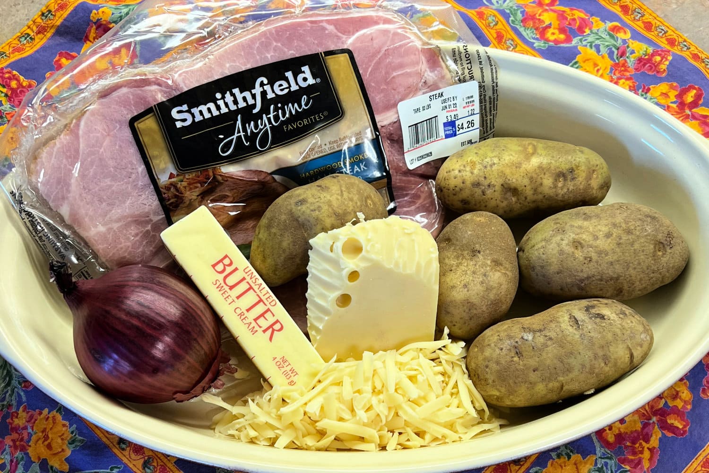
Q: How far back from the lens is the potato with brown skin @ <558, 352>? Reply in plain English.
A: It's 365mm away.
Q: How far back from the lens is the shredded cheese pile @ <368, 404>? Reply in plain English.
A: It's 365mm away.
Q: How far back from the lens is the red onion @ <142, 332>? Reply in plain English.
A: It's 358mm away.
